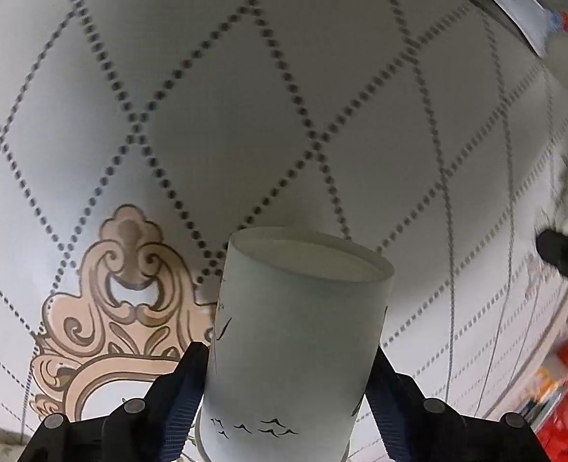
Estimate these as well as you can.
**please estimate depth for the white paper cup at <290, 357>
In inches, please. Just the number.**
2.9

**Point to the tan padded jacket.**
Not in view.

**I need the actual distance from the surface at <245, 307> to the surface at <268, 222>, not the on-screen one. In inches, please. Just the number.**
2.1

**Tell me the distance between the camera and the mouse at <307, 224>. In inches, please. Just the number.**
Not in the image.

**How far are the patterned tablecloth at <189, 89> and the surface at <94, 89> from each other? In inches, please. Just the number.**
1.5

